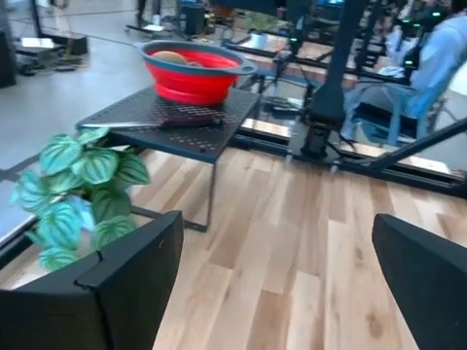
Input: What depth does the camera see the black perforated stand at pixel [197, 144] at?
Output: 45.8 cm
Input: Is the black perforated stand at pixel [197, 144] left or right of the gripper, and by how much?
Output: left by 8.8 cm
